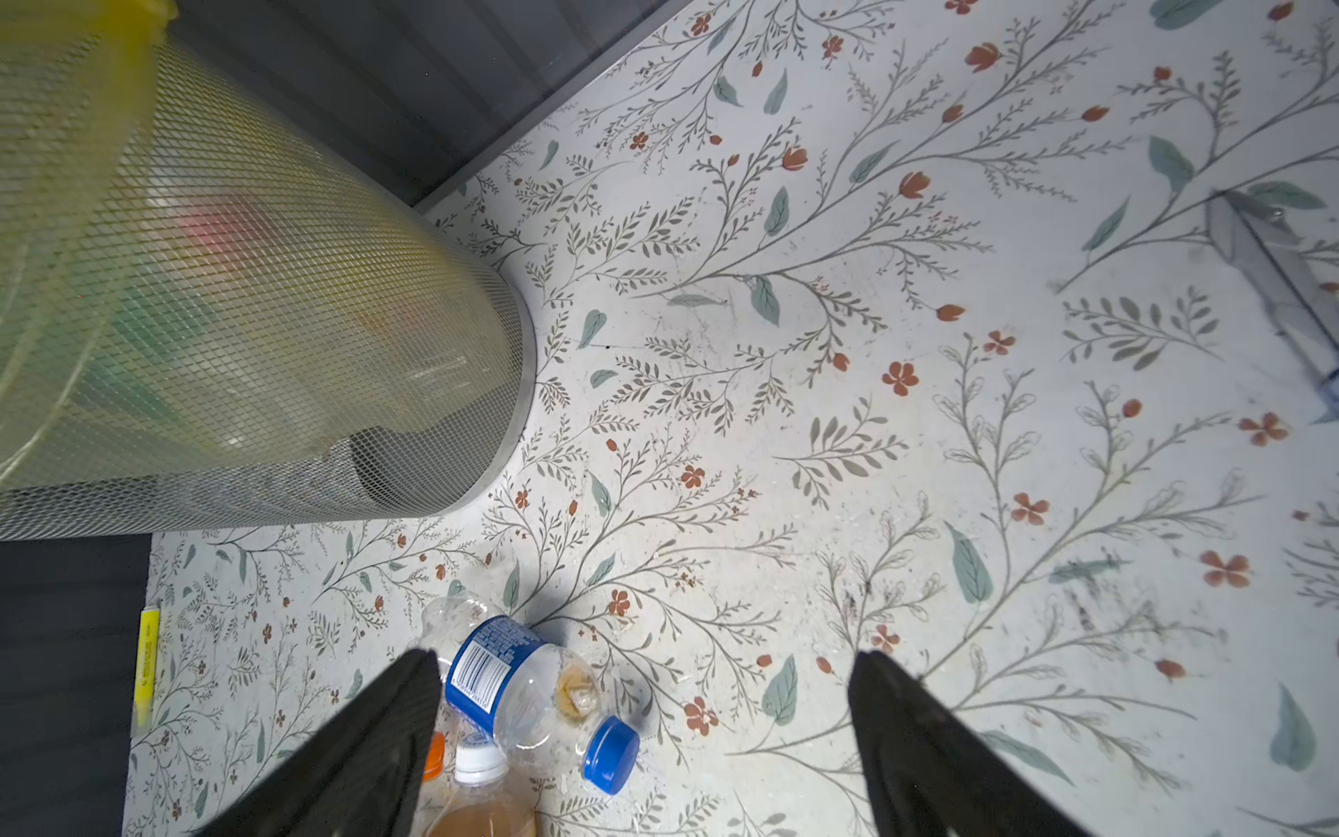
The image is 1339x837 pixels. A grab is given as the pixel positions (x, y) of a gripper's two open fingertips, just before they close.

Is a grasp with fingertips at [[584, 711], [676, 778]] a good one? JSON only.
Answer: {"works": false, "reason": "blocked"}

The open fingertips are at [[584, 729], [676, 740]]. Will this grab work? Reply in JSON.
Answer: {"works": false, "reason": "blocked"}

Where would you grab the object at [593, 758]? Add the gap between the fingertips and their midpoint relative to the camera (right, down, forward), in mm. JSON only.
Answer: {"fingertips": [[614, 799], [640, 681]], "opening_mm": 62, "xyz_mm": [-13, 178, 272]}

